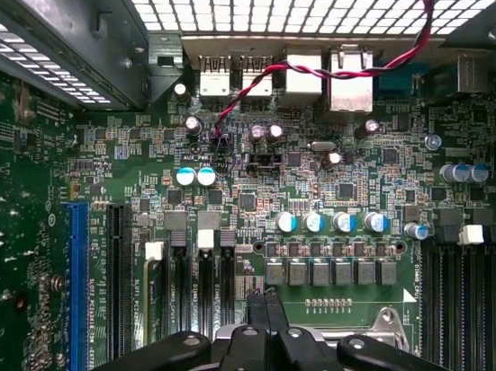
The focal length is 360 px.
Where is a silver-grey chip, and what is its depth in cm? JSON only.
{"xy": [343, 269], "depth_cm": 15.9}
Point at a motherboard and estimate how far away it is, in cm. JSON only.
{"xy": [119, 231], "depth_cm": 15.6}
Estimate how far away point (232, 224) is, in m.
0.165
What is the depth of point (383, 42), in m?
0.134
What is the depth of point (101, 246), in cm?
16.5
